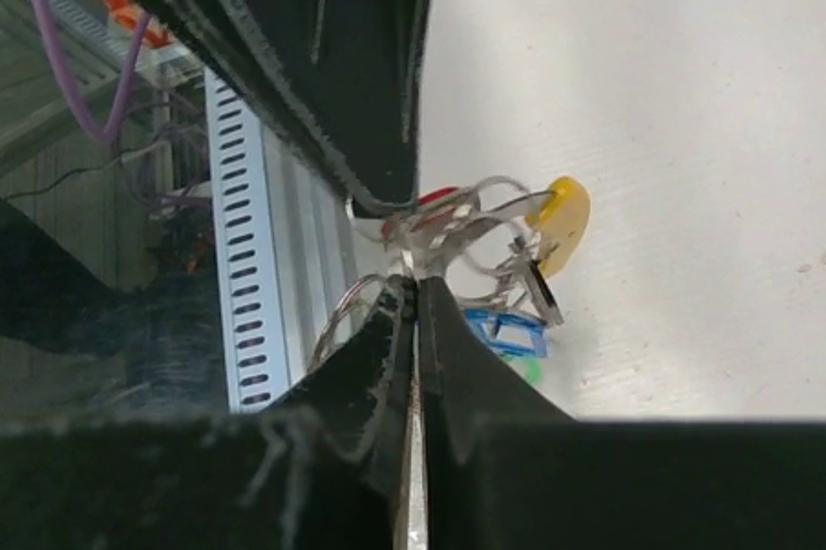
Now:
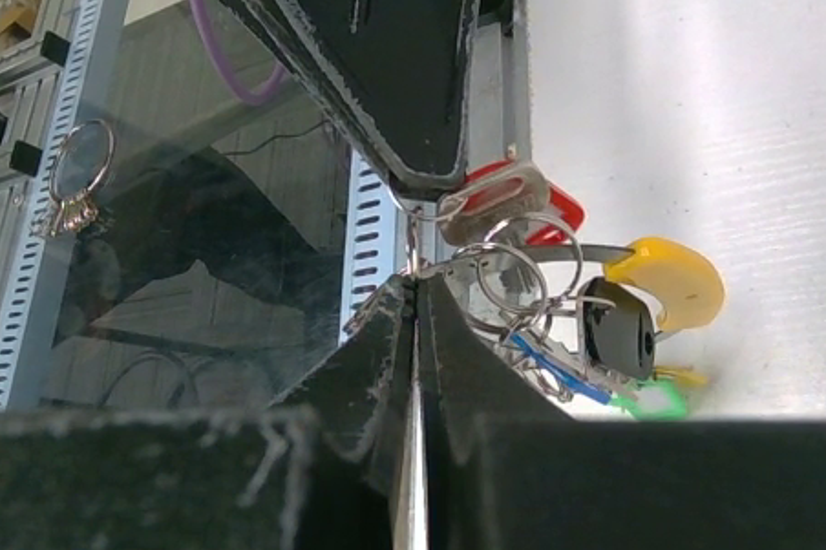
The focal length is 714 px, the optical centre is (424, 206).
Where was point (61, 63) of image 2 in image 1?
out of view
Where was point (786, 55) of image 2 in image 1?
[623, 79]
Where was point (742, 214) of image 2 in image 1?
[606, 218]
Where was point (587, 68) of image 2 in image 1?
[449, 93]
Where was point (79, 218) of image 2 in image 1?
out of view
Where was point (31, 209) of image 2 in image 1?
out of view
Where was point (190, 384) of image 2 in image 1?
hidden
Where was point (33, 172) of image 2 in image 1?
out of view
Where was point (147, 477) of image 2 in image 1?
on the gripper
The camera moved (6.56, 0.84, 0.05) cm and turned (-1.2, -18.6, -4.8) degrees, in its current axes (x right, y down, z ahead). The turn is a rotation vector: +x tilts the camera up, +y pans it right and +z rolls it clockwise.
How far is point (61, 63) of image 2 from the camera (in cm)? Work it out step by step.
In image 1: out of view, so can't triangulate
Estimated depth ≈ 71.7 cm
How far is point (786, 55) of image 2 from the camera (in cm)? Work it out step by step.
In image 1: (623, 79)
Lens distortion: small
Without the rotation = (623, 79) rotated by (1.2, 18.6, 4.8) degrees = (923, 72)
Disparity in x = 923 - 786 = 137 px
Pixels from centre = 923 - 424 = 499 px
Depth = (focal length · move right - pixels from centre · move ahead) / disparity = (714 · 6.56 - 499 · 0.05) / 137 = (4683.84 - 24.95) / 137 = 4658.89 / 137 = 34.0 cm
